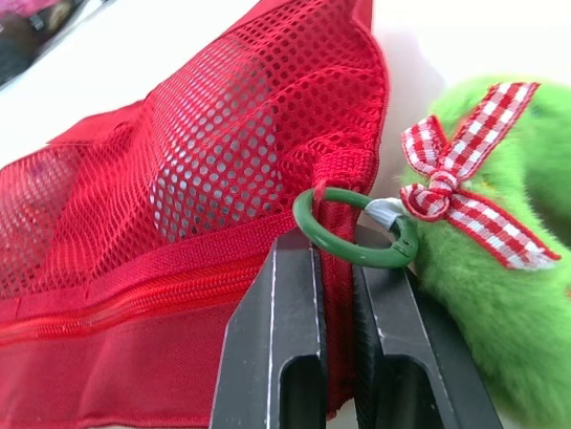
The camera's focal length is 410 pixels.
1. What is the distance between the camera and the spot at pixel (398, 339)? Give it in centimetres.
about 6.0 centimetres
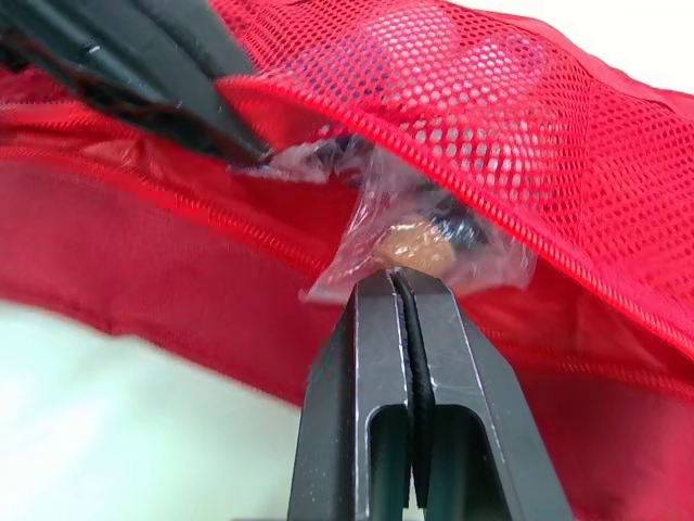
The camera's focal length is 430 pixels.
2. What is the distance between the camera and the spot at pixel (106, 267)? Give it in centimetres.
about 11.6 centimetres
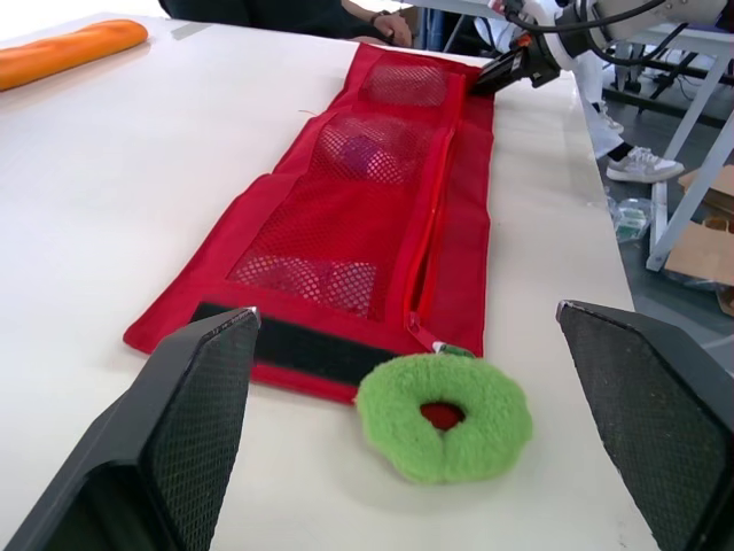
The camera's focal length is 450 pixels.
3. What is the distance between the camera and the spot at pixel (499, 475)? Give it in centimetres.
about 19.4 centimetres
